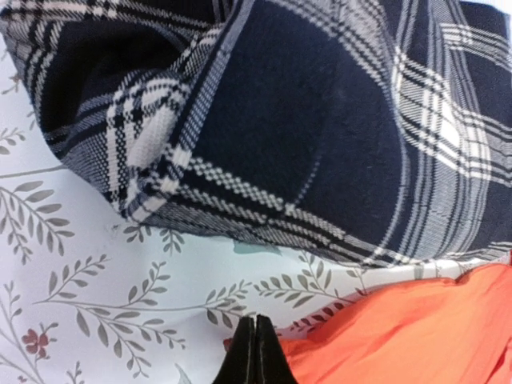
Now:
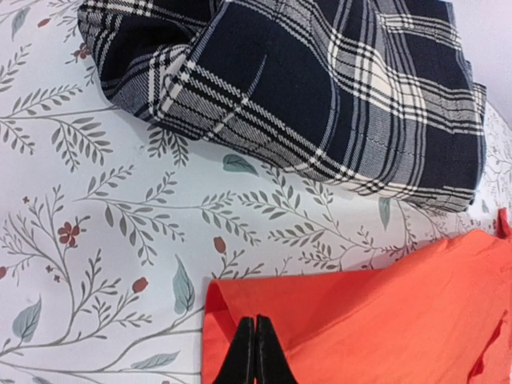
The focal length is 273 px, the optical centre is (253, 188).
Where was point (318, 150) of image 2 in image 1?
[377, 249]
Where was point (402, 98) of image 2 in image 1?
[468, 149]
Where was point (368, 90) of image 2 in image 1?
[436, 142]
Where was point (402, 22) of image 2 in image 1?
[460, 36]
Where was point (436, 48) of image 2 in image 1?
[495, 73]
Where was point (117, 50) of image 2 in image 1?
[57, 84]
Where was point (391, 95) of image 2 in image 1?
[459, 146]
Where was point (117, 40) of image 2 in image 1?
[56, 67]
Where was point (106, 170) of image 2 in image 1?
[69, 262]
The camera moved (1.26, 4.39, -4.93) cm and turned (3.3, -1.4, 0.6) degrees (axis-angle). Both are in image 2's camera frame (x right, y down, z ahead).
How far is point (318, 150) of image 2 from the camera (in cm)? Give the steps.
In image 1: (377, 249)
Lens distortion: too large to triangulate
Depth by eye ≈ 13.2 cm
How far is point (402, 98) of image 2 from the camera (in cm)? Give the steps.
In image 1: (468, 149)
Lens distortion: too large to triangulate
Depth by eye ≈ 15.3 cm
